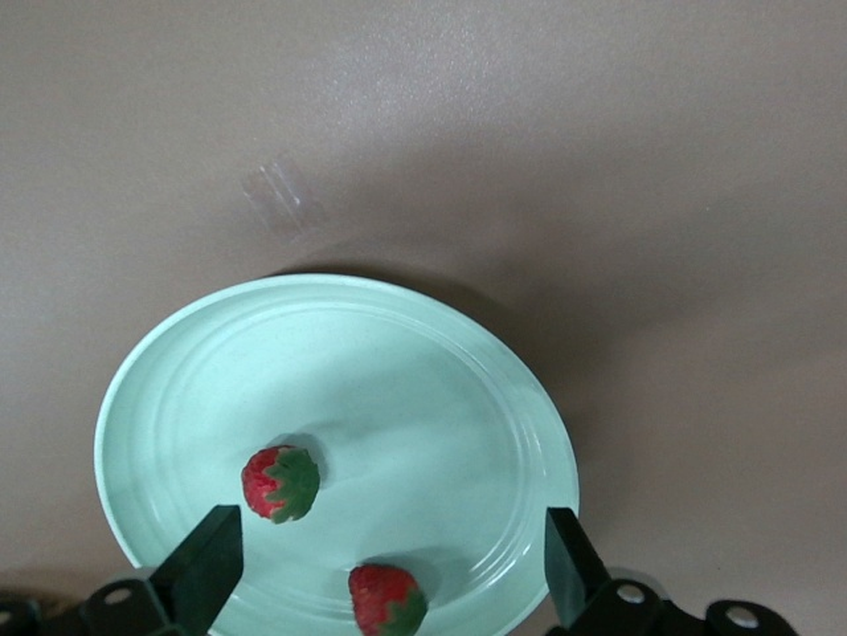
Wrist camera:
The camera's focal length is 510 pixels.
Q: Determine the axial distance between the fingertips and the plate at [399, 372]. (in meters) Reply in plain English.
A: 0.047 metres or so.
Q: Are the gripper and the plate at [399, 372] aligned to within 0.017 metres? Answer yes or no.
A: No
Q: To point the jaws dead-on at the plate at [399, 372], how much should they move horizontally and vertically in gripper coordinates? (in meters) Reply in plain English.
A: It's 0.001 metres left and 0.038 metres up in the gripper's frame.
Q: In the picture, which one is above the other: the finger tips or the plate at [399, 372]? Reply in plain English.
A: The plate at [399, 372] appears above the finger tips in the picture.
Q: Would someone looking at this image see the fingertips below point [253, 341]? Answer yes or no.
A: Yes.
